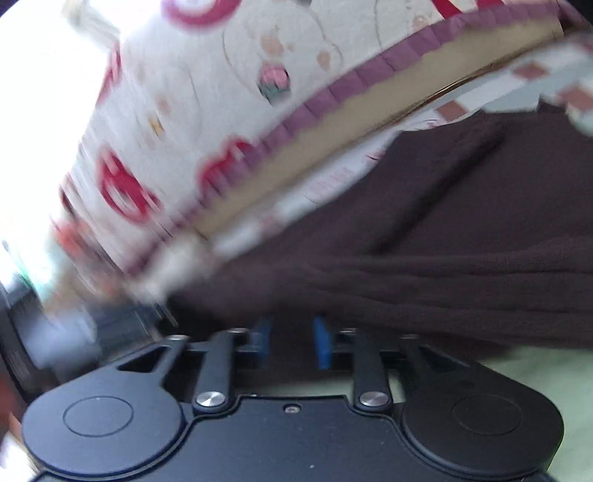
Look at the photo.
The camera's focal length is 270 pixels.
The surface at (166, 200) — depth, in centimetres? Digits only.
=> 67.2
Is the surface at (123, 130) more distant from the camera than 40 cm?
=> Yes.
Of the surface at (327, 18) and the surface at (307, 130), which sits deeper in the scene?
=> surface at (307, 130)
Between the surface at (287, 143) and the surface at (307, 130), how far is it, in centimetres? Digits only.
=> 5.0
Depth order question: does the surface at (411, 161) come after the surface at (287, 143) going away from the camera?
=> No.
